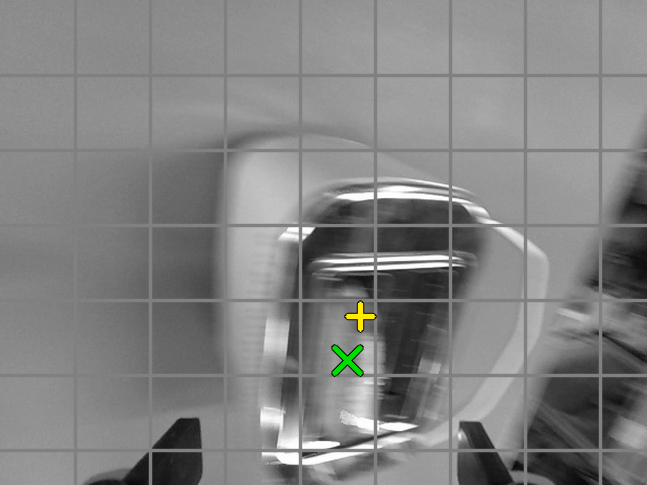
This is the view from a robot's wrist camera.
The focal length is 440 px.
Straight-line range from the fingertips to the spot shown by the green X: 5 inches.
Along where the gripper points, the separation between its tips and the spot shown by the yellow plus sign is 5 inches.
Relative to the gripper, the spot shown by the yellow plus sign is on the right.
